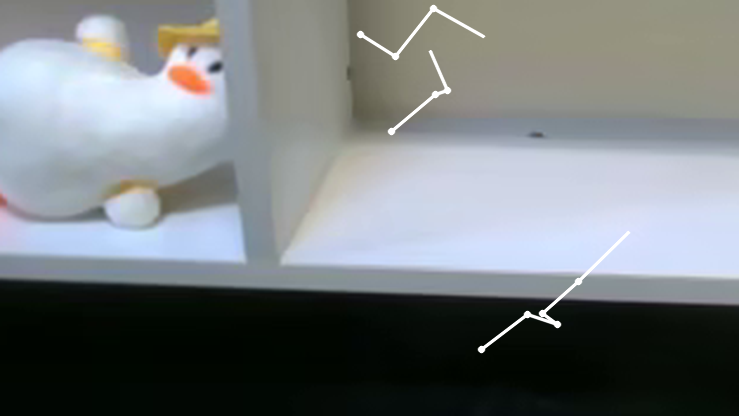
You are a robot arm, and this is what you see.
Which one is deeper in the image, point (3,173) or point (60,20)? Point (60,20)
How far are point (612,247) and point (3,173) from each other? 262 millimeters
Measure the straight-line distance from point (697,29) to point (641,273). 214 millimeters
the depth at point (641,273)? 297 millimeters
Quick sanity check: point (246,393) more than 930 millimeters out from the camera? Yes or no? No
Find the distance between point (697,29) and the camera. 441 millimeters
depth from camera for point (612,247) 321 millimeters
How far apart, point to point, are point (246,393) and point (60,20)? 254 millimeters
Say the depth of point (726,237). 323 millimeters
